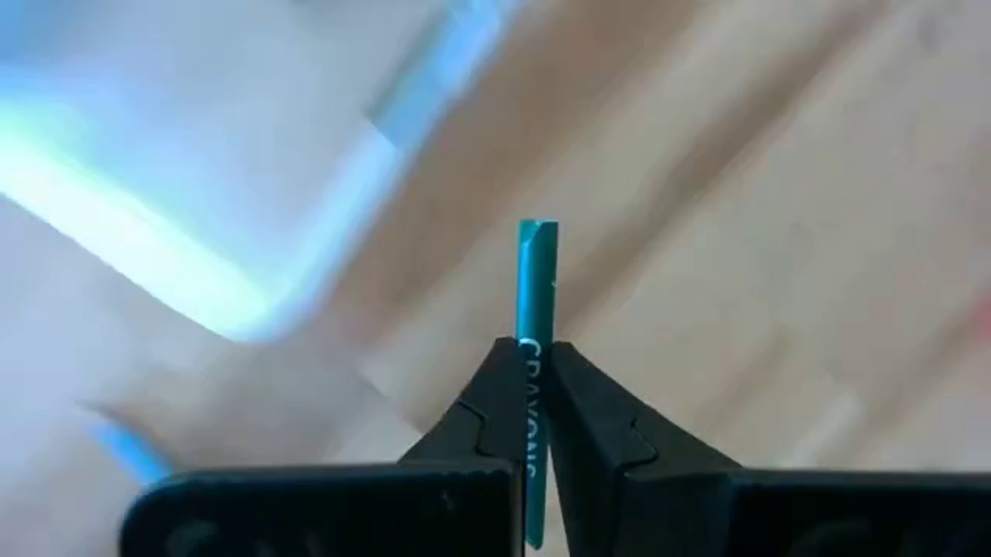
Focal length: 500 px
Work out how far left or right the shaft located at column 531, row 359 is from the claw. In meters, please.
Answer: 0.004 m to the left
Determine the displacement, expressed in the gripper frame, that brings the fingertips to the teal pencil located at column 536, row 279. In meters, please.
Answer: 0.003 m to the left, 0.023 m up, 0.006 m back
